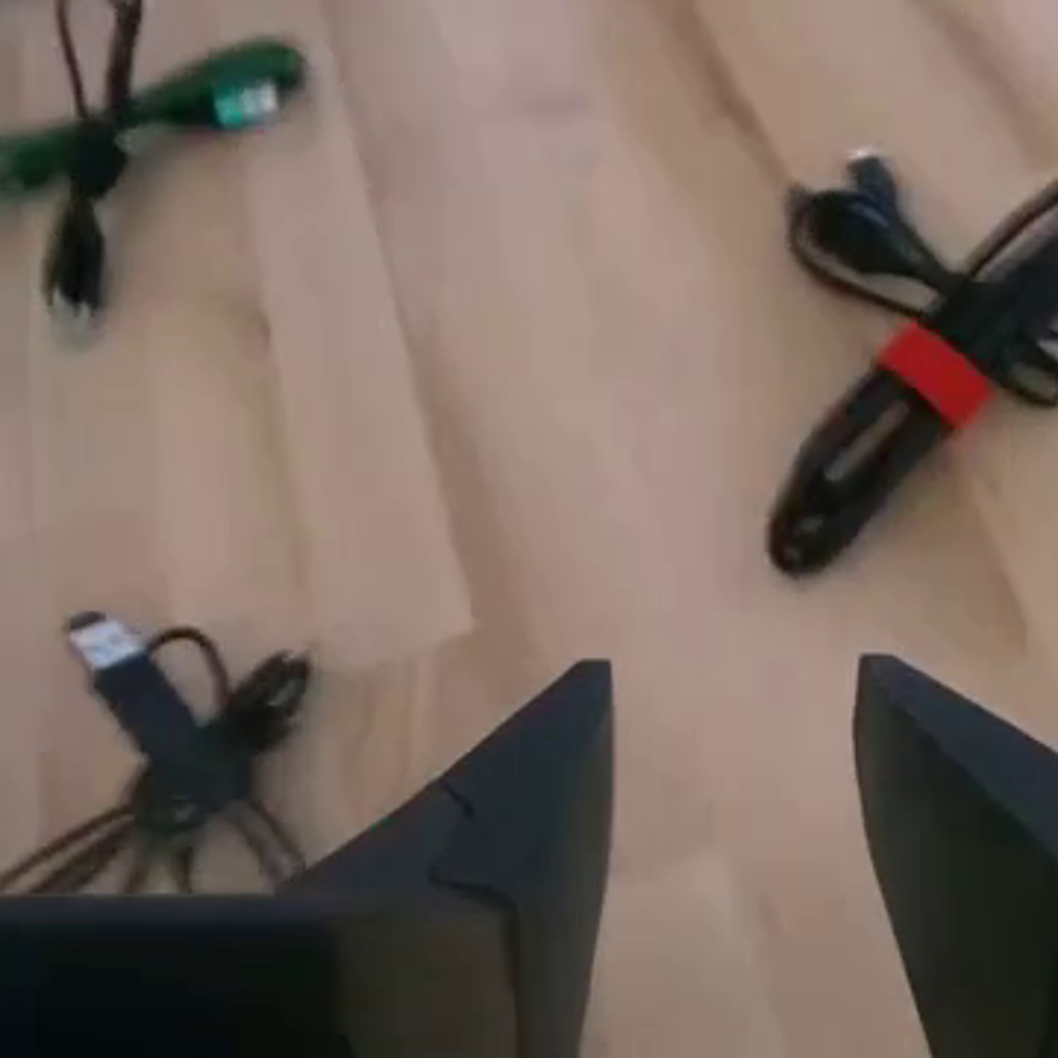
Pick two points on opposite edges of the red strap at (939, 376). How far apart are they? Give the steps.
True span ≈ 2.7 cm
Edge pixels: (894, 338), (977, 408)
Span in pixels = sqrt((977 - 894)^2 + (408 - 338)^2) = 109 px
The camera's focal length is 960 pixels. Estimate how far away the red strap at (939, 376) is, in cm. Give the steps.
Distance = focal length * true span / span in pixels = 960 * 2.7 / 109 = 23.8 cm
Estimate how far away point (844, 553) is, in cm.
26.0
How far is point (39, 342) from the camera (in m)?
0.355
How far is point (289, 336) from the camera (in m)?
0.331
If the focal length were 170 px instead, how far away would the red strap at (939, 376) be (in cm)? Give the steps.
Distance = focal length * true span / span in pixels = 170 * 2.7 / 109 = 4.2 cm
